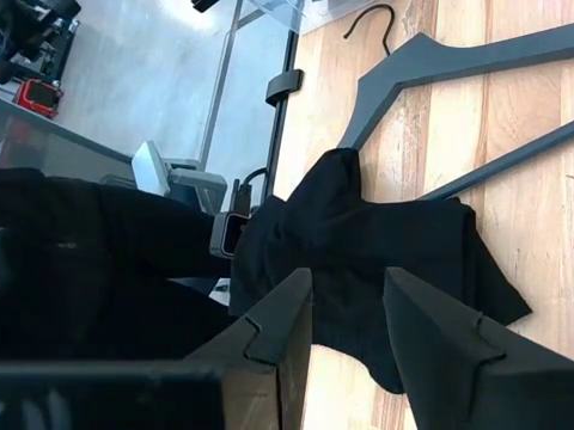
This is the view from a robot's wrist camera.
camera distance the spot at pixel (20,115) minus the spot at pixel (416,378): 0.99 m
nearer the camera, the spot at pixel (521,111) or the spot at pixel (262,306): the spot at pixel (262,306)
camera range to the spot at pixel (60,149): 1.12 m
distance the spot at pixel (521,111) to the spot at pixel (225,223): 0.28 m
